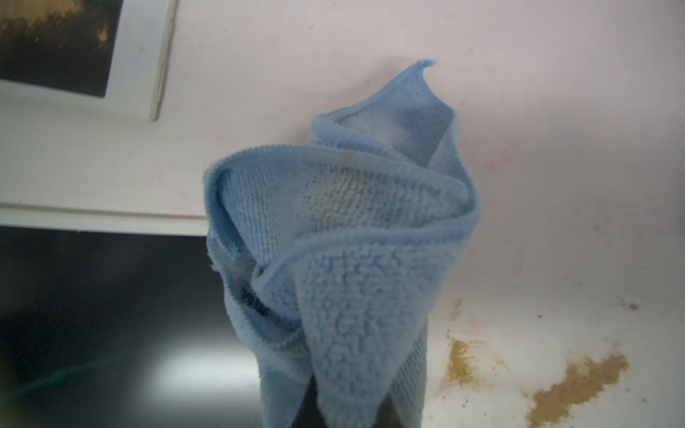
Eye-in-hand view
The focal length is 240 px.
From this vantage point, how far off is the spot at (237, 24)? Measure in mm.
It's 152 mm away.

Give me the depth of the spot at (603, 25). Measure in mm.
It's roughly 187 mm from the lens.

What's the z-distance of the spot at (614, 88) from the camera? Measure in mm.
The camera is 183 mm from the spot at (614, 88).

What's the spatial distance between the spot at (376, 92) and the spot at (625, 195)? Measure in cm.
Around 20 cm.

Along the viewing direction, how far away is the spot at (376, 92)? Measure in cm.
Estimated at 16 cm.

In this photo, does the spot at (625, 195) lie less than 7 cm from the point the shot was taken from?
No

